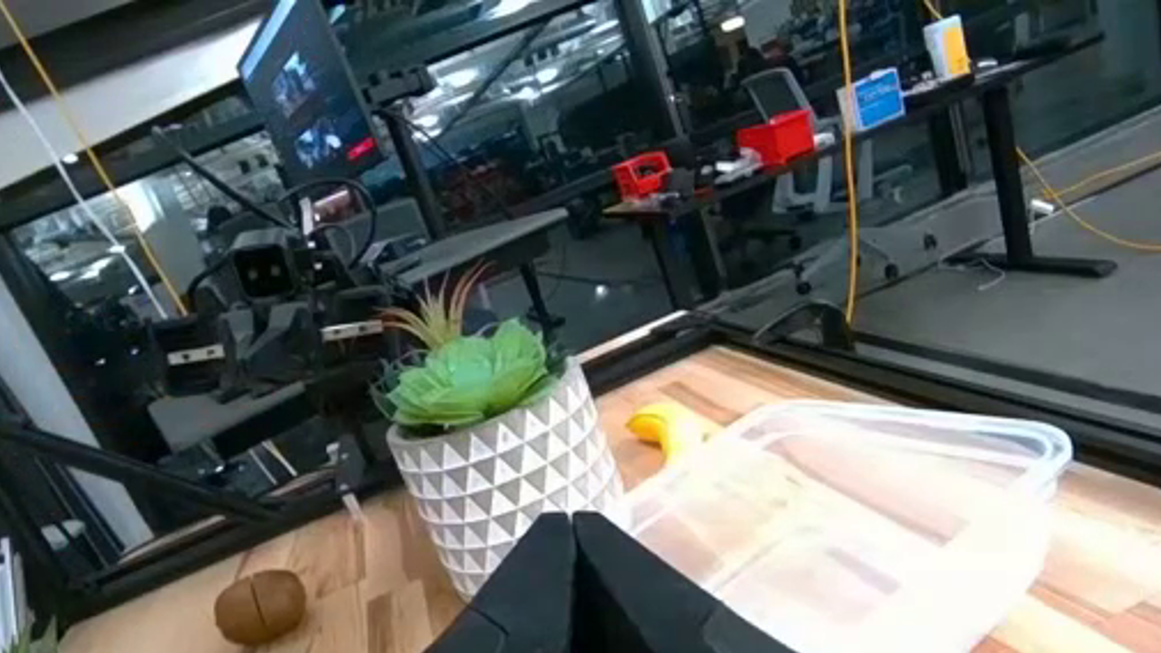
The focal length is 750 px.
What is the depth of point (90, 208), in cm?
322.6
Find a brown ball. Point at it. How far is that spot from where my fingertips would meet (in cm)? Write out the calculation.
Where the fingertips would meet: at (578, 542), depth: about 10.9 cm
Brown ball: at (258, 605), depth: about 53.0 cm
Forward = object depth - fingertip depth = 53.0 - 10.9 = 42.1 cm
Right of the fingertips: about -18.7 cm
Down from the fingertips: about 11.8 cm
Distance = sqrt(forward^2 + right^2 + down^2) = sqrt(42.1^2 + (-18.7)^2 + 11.8^2) = 47.6 cm
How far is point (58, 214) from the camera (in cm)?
320.8
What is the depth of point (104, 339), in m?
3.380
